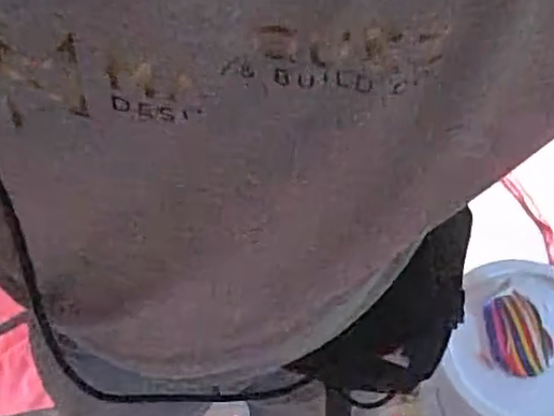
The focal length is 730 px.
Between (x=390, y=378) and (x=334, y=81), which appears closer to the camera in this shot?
(x=334, y=81)

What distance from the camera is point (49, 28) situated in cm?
25.4

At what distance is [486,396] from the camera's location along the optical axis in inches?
43.09

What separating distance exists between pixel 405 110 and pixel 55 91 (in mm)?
134

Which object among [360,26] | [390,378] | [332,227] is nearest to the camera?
[360,26]

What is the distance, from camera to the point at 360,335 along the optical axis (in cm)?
57.1

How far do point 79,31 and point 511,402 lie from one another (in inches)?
39.28

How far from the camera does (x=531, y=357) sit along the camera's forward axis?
112.2 centimetres

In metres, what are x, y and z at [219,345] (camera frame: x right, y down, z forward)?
(-0.033, 0.078, 0.421)

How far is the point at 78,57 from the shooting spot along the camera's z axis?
265 millimetres

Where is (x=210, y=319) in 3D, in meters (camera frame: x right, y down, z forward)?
(-0.036, 0.062, 0.407)

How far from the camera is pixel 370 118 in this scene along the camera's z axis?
11.47 inches

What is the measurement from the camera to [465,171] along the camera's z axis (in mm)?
313

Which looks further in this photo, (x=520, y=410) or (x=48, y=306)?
(x=520, y=410)

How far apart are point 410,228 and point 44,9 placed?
0.190 m

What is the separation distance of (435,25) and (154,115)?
4.42 inches

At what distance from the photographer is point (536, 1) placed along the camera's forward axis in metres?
0.251

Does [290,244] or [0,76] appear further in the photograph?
[290,244]

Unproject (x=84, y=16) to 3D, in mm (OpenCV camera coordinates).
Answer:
(-65, -65, 250)

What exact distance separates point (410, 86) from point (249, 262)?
0.139 metres

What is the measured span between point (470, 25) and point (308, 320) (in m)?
0.205

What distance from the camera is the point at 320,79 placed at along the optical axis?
0.925 ft

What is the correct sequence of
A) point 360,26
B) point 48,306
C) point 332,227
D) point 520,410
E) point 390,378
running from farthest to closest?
1. point 520,410
2. point 390,378
3. point 48,306
4. point 332,227
5. point 360,26
